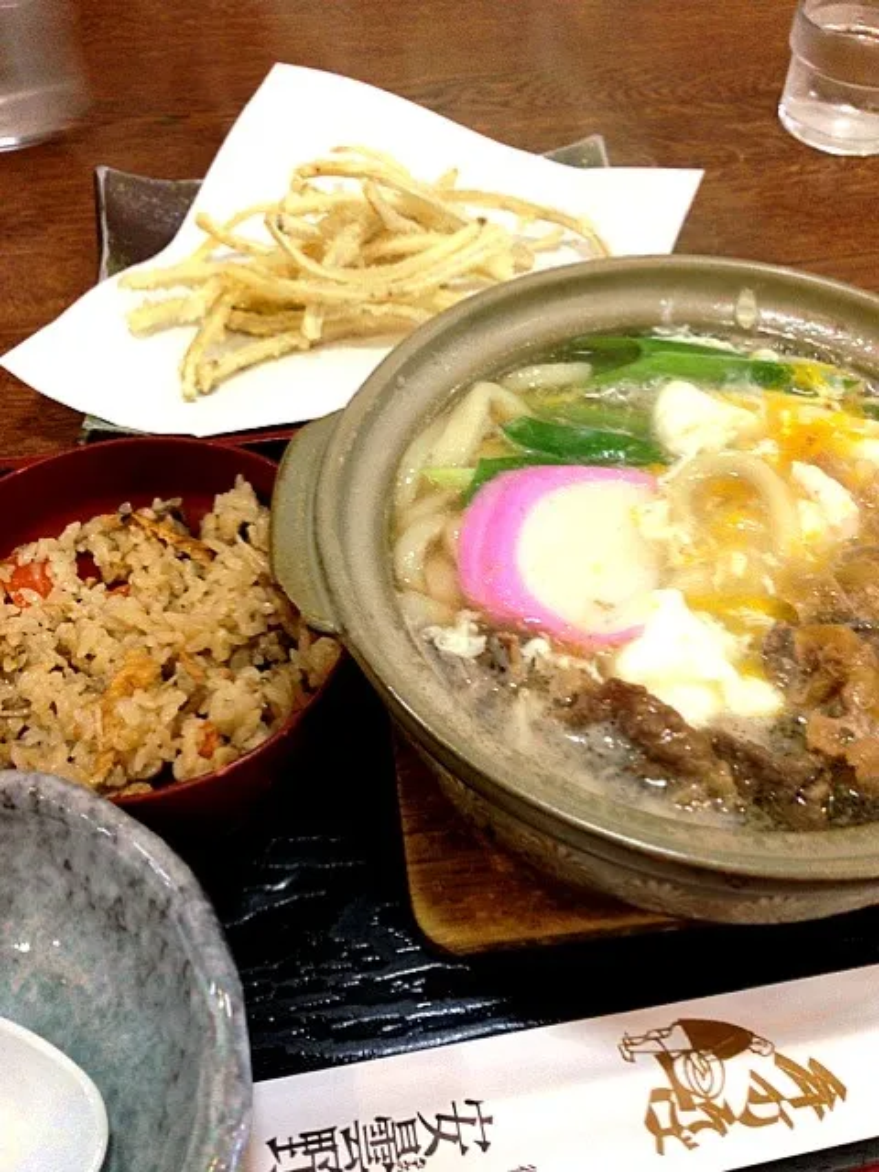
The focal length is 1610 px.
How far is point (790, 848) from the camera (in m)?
0.34
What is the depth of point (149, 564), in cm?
45.9
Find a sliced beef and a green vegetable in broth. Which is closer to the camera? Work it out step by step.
Sliced beef: at (656, 737), depth ≈ 37.0 cm
Green vegetable in broth: at (704, 365), depth ≈ 45.9 cm
Depths: 37.0 < 45.9
Answer: sliced beef
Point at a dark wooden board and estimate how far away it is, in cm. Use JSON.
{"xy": [489, 883], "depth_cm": 40.4}
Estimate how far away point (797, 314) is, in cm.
46.5
